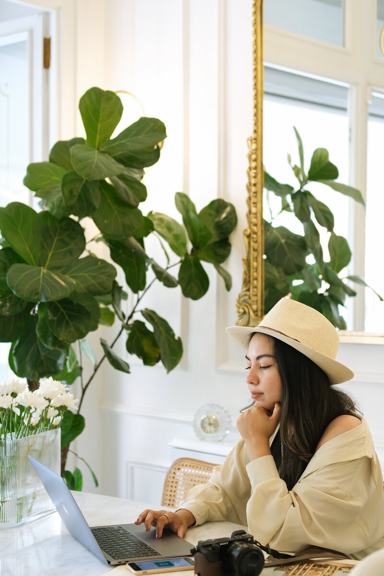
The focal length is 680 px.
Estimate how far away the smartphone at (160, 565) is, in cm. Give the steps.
Opposite edges: (129, 569), (193, 563)
Physical span across the line of sight: about 13.6 cm
Span in the image = sqrt((193 - 129)^2 + (569 - 563)^2) = 64 px
Depth = focal length * physical span / span in the image = 680 * 13.6 / 64 = 144.5 cm
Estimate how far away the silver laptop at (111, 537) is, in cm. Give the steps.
Opposite edges: (30, 461), (192, 548)
Physical span across the line of sight: about 42.0 cm
Span in the image = sqrt((192 - 30)^2 + (548 - 461)^2) = 184 px
Depth = focal length * physical span / span in the image = 680 * 42.0 / 184 = 155.2 cm
